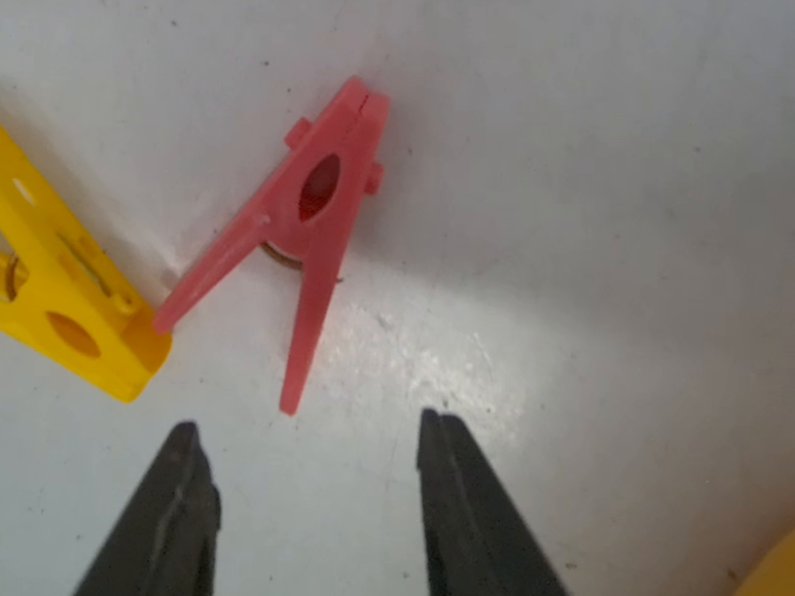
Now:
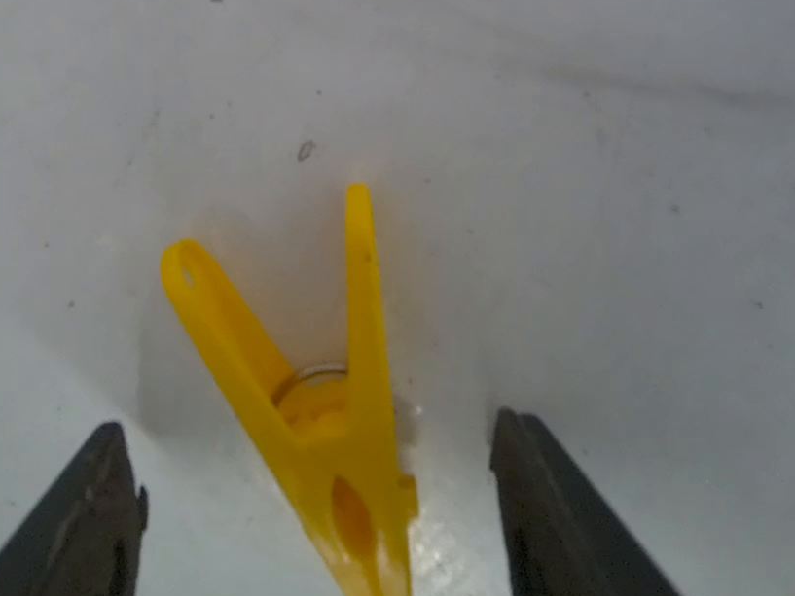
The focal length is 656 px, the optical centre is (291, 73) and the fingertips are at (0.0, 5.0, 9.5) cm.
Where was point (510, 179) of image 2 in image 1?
[62, 57]
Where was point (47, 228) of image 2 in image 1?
out of view
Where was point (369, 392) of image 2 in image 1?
[22, 250]
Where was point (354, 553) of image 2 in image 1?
[90, 354]
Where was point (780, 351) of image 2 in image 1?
[299, 89]
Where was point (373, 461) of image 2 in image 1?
[57, 289]
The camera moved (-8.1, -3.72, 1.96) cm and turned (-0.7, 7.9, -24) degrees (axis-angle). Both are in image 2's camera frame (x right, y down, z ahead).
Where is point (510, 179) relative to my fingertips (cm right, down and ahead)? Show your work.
Same point in image 1: (62, 57)
Lens distortion: small
Without the rotation = (62, 57) rotated by (0.7, -7.9, 24) degrees = (-13, -69)
Parallax in x = -13 − 510 = -523 px
Pixels from centre = -13 − 291 = -304 px
Depth = (focal length × move right − pixels from centre × move ahead) ÷ parallax = (656 × (-8.1) − (-304) × 1.96) ÷ (-523) = (-5313.6 − (-595.84)) ÷ (-523) = -4717.76 ÷ (-523) = 9.0 cm
Right of the camera = (x − centre x) × depth ÷ focal length = (510 − 291) × 9.0 ÷ 656 = 3.0 cm
Down from the camera = (y − centre y) × depth ÷ focal length = (179 − 73) × 9.0 ÷ 656 = 1.5 cm
From the fingertips = (right, down, depth) − fingertips = (3.0, 1.5, 9.0) − (0.0, 5.0, 9.5) = (3.0, -3.5, -0.5) cm
Is that point where the fingertips would close? no
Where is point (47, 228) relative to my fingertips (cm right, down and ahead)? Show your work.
Same point in image 1: out of view, so can't triangulate
Estimated depth ≈ 9.8 cm
Right of the camera = (x − centre x) × depth ÷ focal length = (47 − 291) × 9.8 ÷ 656 = -3.6 cm
Down from the camera = (y − centre y) × depth ÷ focal length = (228 − 73) × 9.8 ÷ 656 = 2.3 cm
From the fingertips = (right, down, depth) − fingertips = (-3.6, 2.3, 9.8) − (0.0, 5.0, 9.5) = (-3.6, -2.7, 0.3) cm
Is that point where the fingertips would close? no
